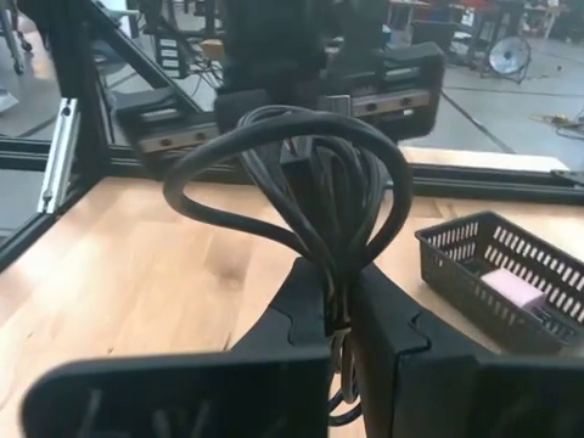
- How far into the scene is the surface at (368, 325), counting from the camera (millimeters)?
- 85 mm
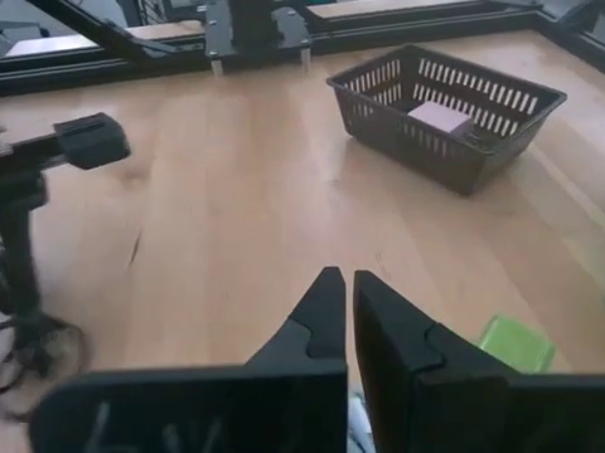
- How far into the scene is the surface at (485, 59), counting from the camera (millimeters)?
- 477 mm
